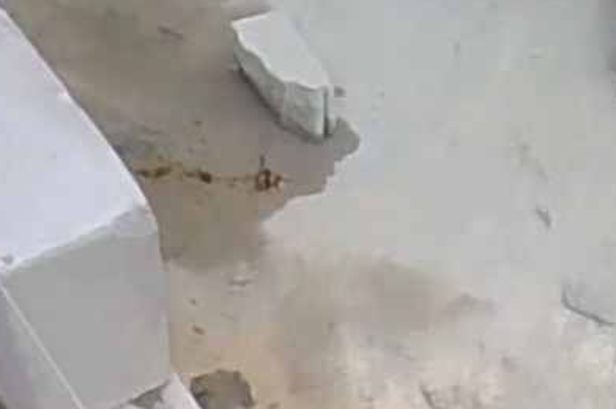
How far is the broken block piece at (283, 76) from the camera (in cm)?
122.5
